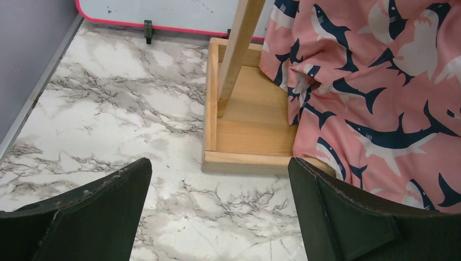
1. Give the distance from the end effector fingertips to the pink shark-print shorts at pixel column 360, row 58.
0.333 metres
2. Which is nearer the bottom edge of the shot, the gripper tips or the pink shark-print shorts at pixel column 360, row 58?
the gripper tips
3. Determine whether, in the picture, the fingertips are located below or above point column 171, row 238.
above
